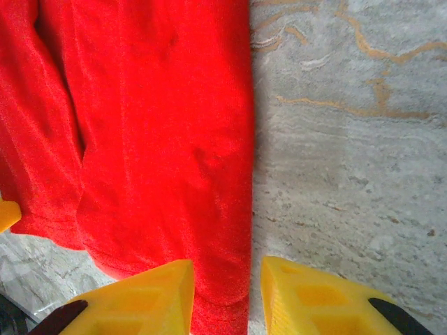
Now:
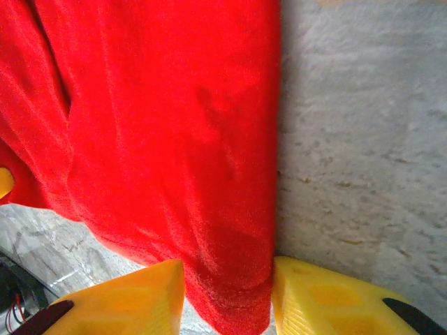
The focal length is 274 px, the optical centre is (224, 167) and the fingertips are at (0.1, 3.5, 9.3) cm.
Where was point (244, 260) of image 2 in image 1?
[227, 281]
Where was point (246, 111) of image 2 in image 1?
[230, 167]
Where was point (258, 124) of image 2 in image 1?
[238, 177]
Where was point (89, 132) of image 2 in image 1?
[100, 174]
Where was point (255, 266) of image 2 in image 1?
[236, 287]
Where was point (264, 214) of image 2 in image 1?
[243, 245]
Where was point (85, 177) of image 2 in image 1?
[93, 211]
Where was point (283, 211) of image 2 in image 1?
[257, 243]
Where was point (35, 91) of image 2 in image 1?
[53, 134]
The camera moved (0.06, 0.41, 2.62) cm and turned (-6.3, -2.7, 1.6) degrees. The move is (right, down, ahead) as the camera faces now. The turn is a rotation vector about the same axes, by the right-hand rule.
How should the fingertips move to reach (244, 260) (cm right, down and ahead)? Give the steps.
In image 1: (227, 281)
Lens distortion: small
Corrected for the turn = (227, 281) rotated by (6.3, 2.7, -1.6) degrees = (242, 247)
Parallax in y = 247 - 260 = -13 px
Pixels from centre = 247 - 167 = 80 px
Depth = (focal length * move down - pixels from centre * move ahead) / parallax = (274 * 0.41 - 80 * 2.62) / (-13) = (112.34 - 209.6) / (-13) = -97.26 / (-13) = 7.5 cm
Right of the camera = (x - centre x) * depth / focal length = (244 - 224) * 7.5 / 274 = 0.5 cm
Down from the camera = (y - centre y) * depth / focal length = (260 - 167) * 7.5 / 274 = 2.5 cm
Offset = (right, down, depth) - fingertips = (0.5, 2.5, 7.5) - (0.1, 3.5, 9.3) = (0.4, -1.0, -1.8) cm
Between the fingers? maybe
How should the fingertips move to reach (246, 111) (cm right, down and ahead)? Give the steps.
In image 1: (230, 167)
Lens distortion: small
Corrected for the turn = (230, 167) rotated by (6.3, 2.7, -1.6) degrees = (243, 136)
Parallax in y = 136 - 111 = 25 px
Pixels from centre = 136 - 167 = -31 px
Depth = (focal length * move down - pixels from centre * move ahead) / parallax = (274 * 0.41 - (-31) * 2.62) / 25 = (112.34 - (-81.22)) / 25 = 193.56 / 25 = 7.7 cm
Right of the camera = (x - centre x) * depth / focal length = (246 - 224) * 7.7 / 274 = 0.6 cm
Down from the camera = (y - centre y) * depth / focal length = (111 - 167) * 7.7 / 274 = -1.6 cm
Offset = (right, down, depth) - fingertips = (0.6, -1.6, 7.7) - (0.1, 3.5, 9.3) = (0.5, -5.1, -1.6) cm
Between the fingers? no
